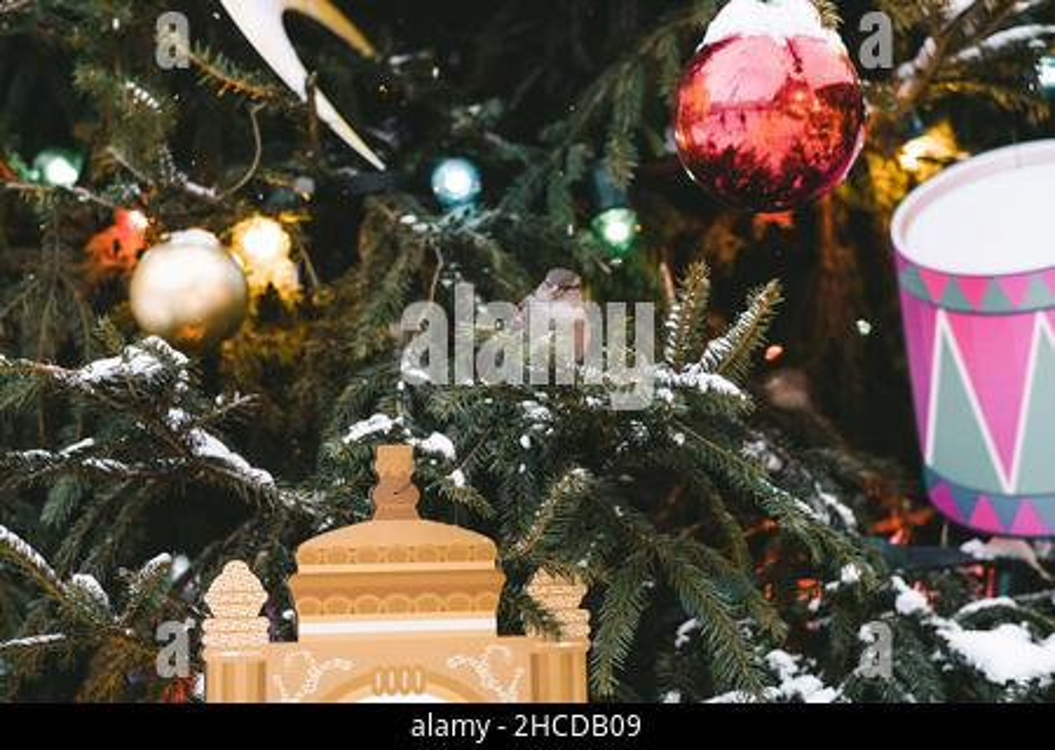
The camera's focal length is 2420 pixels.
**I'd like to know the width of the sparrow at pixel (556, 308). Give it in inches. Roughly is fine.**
3

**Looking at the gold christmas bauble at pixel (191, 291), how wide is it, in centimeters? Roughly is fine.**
10

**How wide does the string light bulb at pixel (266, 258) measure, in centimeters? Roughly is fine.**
5

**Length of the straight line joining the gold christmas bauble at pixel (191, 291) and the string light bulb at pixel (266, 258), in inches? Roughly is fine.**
8

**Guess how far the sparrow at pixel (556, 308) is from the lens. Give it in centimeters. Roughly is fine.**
202

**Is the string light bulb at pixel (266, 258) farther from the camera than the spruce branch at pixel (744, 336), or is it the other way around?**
string light bulb

